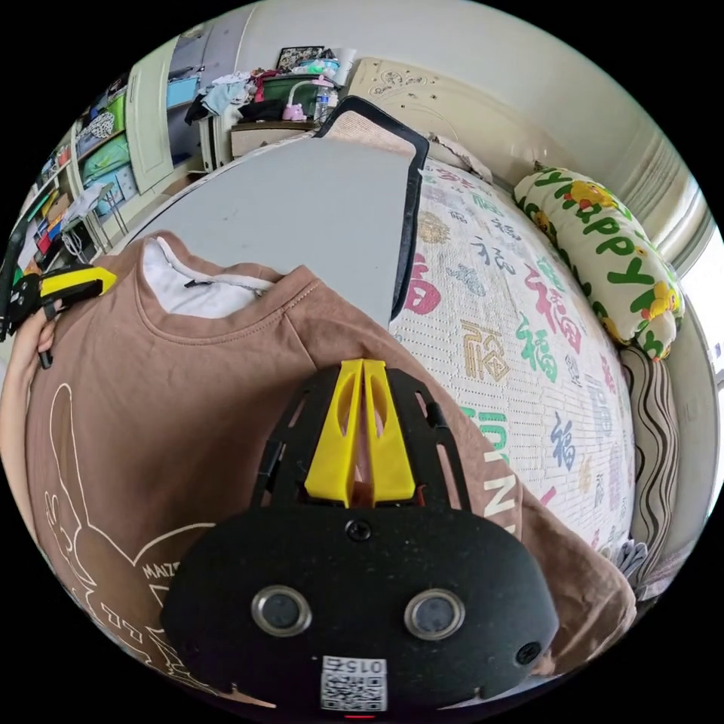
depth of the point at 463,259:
35.4 cm
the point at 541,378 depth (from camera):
26.7 cm
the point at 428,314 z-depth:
27.1 cm
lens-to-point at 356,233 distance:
31.1 cm
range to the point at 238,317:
19.3 cm
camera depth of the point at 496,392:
24.1 cm
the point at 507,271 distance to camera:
37.9 cm
